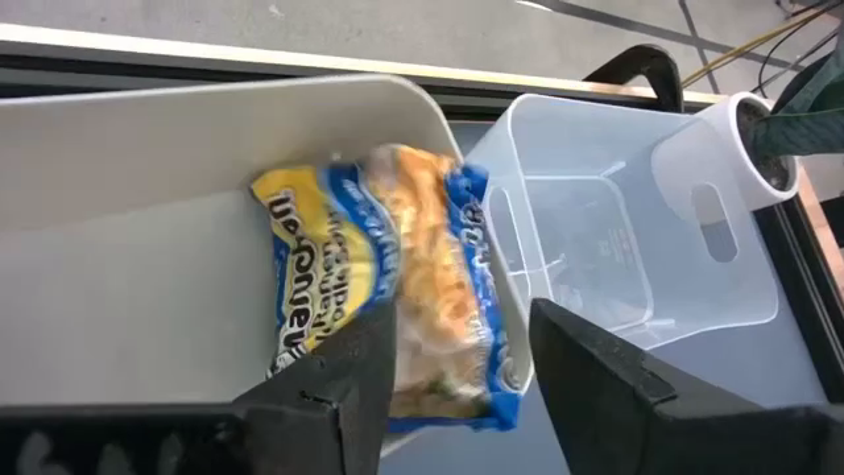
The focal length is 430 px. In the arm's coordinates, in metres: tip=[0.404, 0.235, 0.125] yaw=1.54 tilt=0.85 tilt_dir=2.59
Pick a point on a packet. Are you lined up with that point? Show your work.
Packet: pixel (389, 285)
Spot straight below the gripper: (327, 357)
Error right in the picture ≈ 0.001 m
Error up in the picture ≈ 0.020 m
Picture right, in the arm's axes = (cos(yaw), sin(yaw)) = (cos(1.54), sin(1.54)) = (0.031, 1.000)
Picture up, in the arm's axes = (-sin(yaw), cos(yaw)) = (-1.000, 0.031)
Move = error right × picture right + error up × picture up = 0.001 × (0.031, 1.000) + 0.020 × (-1.000, 0.031) = (-0.020, 0.002) m
Goal = tip + move = (0.404, 0.235) + (-0.020, 0.002) = (0.384, 0.237) m
Distance to move = √((-0.020)² + 0.002²) = 0.02010 m
Lined up (within 0.02 m)? 0.02010 ≥ 0.02, so no
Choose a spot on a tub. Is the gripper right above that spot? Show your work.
Tub: pixel (157, 172)
Spot straight below the gripper: (327, 357)
Error right in the picture ≈ -0.083 m
Error up in the picture ≈ 0.064 m
Picture right, in the arm's axes = (cos(yaw), sin(yaw)) = (cos(1.54), sin(1.54)) = (0.031, 1.000)
Picture up, in the arm's axes = (-sin(yaw), cos(yaw)) = (-1.000, 0.031)
Move = error right × picture right + error up × picture up = -0.083 × (0.031, 1.000) + 0.064 × (-1.000, 0.031) = (-0.067, -0.081) m
Goal = tip + move = (0.404, 0.235) + (-0.067, -0.081) = (0.337, 0.154) m
Distance to move = √((-0.067)² + (-0.081)²) = 0.105 m
Lined up (within 0.02 m)? 0.105 ≥ 0.02, so no
